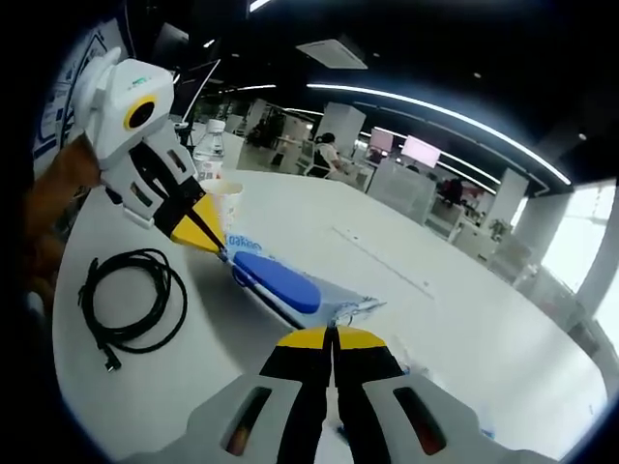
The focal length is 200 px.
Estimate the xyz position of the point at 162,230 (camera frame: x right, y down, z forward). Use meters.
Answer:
(-0.132, -0.004, 0.124)

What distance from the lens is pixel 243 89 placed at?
4016mm

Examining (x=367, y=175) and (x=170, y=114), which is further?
(x=367, y=175)

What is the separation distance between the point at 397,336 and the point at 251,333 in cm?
18.7

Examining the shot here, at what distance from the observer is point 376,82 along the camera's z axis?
3171 millimetres

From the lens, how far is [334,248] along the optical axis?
1.339ft

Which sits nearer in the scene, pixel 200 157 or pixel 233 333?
pixel 233 333

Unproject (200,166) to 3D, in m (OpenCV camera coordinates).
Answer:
(-0.202, -0.110, 0.268)

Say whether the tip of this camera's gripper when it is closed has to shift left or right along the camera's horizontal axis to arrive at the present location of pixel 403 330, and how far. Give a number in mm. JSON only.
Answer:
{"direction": "right", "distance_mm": 98}

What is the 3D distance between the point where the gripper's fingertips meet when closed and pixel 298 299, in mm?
44

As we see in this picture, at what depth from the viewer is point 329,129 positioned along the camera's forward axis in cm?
428.1

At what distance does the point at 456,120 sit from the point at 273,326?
15.325 feet

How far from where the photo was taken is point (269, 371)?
0.064 metres

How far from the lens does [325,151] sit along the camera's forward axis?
308.6 centimetres

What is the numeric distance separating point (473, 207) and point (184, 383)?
541.3 centimetres

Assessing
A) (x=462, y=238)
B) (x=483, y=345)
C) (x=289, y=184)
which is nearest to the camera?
(x=483, y=345)

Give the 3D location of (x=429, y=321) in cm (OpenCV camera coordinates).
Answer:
(17.1, 14.3, 29.3)

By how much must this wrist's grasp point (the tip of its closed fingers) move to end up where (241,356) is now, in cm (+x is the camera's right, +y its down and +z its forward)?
(-9.1, 5.6, 2.7)

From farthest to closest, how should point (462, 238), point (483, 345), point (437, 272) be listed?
point (462, 238), point (437, 272), point (483, 345)

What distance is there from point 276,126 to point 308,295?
17.112 ft

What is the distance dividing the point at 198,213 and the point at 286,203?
0.402 meters

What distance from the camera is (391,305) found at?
0.301 meters

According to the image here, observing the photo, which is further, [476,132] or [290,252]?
[476,132]

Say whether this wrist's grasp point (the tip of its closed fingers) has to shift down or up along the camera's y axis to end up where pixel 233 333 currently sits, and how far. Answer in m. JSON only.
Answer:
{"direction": "down", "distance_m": 0.041}

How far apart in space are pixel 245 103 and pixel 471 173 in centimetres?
585.0

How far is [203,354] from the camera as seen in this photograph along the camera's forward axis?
0.138 m

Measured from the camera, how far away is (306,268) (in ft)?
1.043
